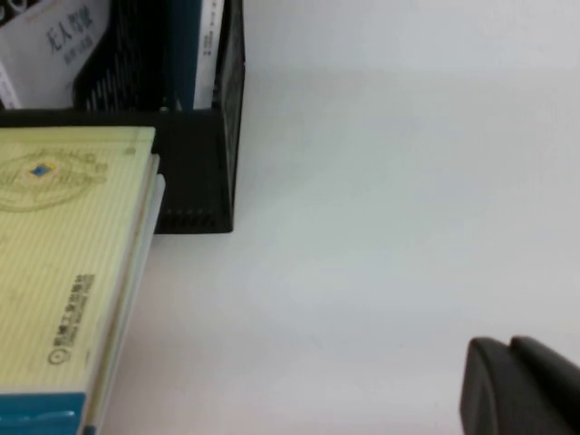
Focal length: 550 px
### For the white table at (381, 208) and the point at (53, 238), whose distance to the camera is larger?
the white table at (381, 208)

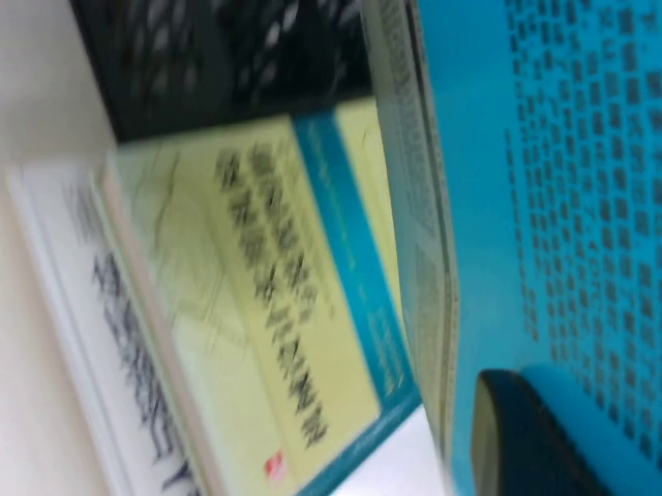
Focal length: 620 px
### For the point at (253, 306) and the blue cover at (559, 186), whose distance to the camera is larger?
the point at (253, 306)

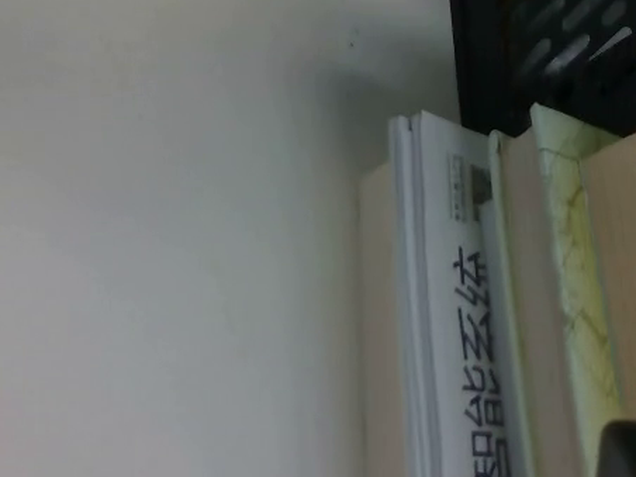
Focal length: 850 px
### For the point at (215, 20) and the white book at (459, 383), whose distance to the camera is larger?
the point at (215, 20)

